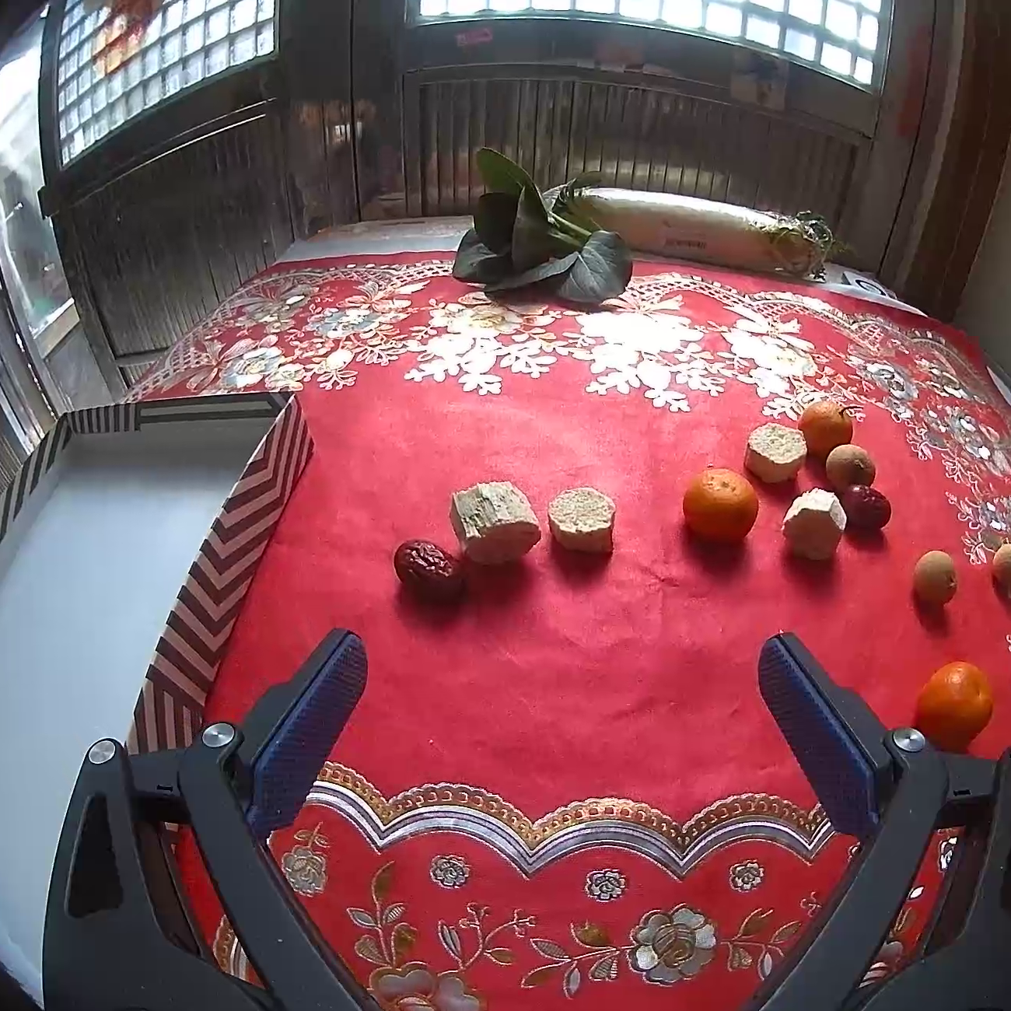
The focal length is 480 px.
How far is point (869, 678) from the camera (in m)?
0.16
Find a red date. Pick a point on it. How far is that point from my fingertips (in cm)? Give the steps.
Where the fingertips would meet: pixel (561, 633), depth ≈ 13.1 cm
Red date: pixel (427, 566), depth ≈ 16.5 cm
Ahead = object depth − fingertip depth = 16.5 − 13.1 = 3.4 cm
Right of the fingertips ≈ -4.8 cm
Down from the fingertips ≈ -1.4 cm
Straight-line distance = √(ahead² + right² + down²) = √(3.4² + (-4.8)² + (-1.4)²) = 6.0 cm
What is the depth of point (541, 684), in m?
0.15
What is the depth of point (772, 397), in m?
0.28
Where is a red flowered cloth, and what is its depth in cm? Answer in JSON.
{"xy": [561, 802], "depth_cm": 12.7}
